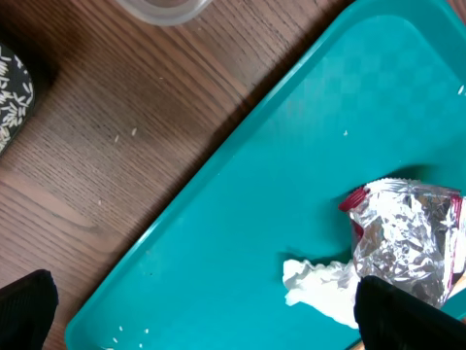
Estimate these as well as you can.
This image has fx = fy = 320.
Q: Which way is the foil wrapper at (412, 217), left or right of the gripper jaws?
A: Right
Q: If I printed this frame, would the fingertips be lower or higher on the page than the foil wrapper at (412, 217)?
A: Lower
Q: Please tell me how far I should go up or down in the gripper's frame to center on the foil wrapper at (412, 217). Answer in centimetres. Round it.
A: Down: 6 centimetres
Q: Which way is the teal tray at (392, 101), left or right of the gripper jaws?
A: Right
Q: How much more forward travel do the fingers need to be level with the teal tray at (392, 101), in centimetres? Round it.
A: 15 centimetres
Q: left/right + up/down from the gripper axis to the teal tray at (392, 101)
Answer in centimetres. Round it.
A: Right: 13 centimetres, up: 2 centimetres
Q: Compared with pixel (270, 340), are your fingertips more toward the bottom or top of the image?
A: Top
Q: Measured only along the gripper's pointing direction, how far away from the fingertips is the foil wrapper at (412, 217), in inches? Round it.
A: 5 inches
